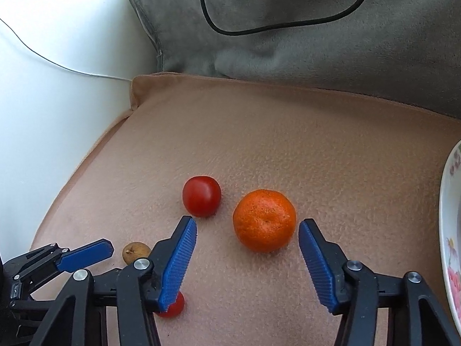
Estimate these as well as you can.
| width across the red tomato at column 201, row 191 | 31 mm |
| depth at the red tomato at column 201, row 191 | 163 mm |
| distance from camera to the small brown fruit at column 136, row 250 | 151 mm |
